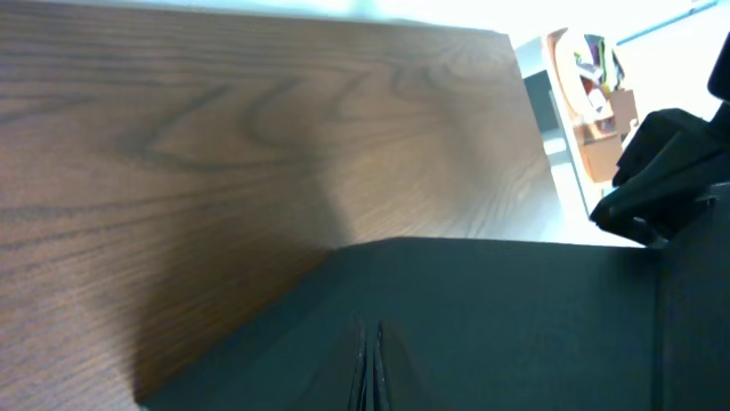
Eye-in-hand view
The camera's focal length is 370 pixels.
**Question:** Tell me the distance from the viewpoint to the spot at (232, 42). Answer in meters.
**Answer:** Around 0.338 m

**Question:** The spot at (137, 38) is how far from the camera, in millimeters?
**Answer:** Around 278 mm

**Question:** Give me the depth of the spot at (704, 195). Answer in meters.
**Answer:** Around 0.192 m

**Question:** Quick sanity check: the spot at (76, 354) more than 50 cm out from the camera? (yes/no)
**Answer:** No

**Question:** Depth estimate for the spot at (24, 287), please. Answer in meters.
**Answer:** Around 0.208 m

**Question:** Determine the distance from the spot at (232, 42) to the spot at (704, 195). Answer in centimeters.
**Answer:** Around 36.4 cm

